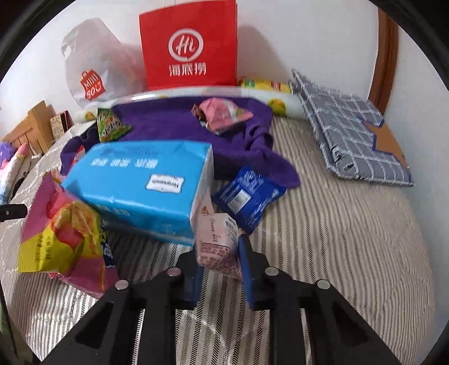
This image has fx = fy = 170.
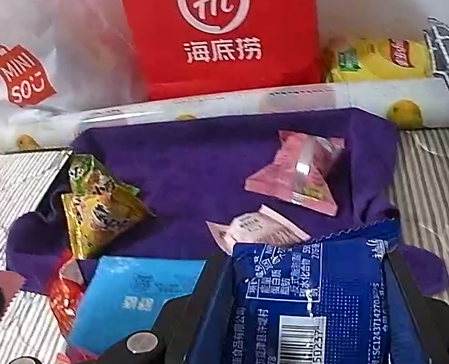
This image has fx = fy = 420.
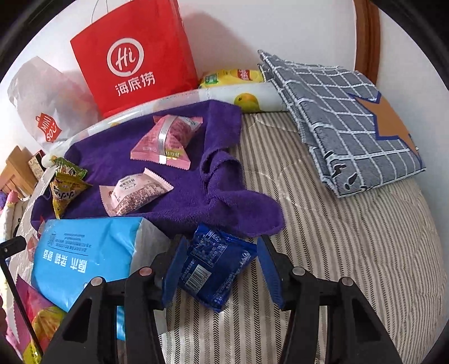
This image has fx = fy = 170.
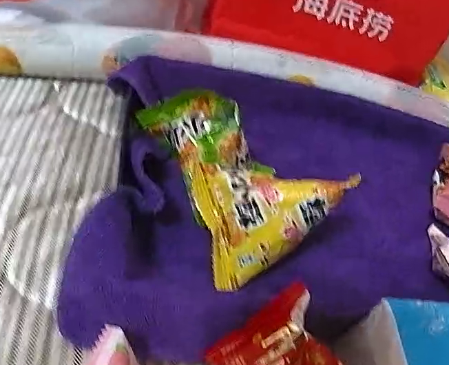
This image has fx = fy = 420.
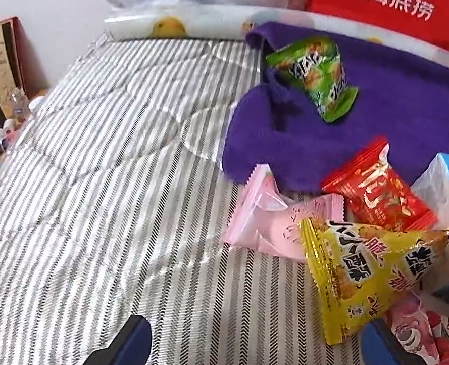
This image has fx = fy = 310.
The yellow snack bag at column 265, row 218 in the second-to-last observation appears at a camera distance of 214 mm.
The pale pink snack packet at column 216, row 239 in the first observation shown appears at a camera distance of 104 mm.
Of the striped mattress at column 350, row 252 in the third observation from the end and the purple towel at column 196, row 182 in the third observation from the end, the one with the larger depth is the purple towel.
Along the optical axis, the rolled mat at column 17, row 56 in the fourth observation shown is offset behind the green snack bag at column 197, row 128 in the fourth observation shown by 53 mm.
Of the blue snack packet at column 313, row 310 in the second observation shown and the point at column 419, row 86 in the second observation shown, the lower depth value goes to the blue snack packet at column 313, row 310 in the second observation shown.
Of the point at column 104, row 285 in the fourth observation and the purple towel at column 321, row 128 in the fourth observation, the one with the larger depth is the purple towel at column 321, row 128 in the fourth observation.
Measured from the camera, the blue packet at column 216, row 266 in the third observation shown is 121 mm away.
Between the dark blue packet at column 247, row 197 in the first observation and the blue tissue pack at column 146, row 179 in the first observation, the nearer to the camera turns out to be the blue tissue pack.
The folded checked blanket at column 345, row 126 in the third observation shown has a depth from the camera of 179 mm.
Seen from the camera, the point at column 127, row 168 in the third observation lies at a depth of 226 mm.
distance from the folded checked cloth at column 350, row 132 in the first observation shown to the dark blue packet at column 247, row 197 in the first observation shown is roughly 266 mm
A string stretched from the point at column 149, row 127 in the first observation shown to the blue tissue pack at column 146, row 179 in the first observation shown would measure 222 mm.
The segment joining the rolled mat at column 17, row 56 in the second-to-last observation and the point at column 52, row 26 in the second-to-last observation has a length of 36 mm.
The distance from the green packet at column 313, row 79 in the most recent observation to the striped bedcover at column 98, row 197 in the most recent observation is 197 mm.
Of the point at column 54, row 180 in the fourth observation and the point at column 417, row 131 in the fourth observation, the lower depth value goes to the point at column 54, row 180 in the fourth observation.
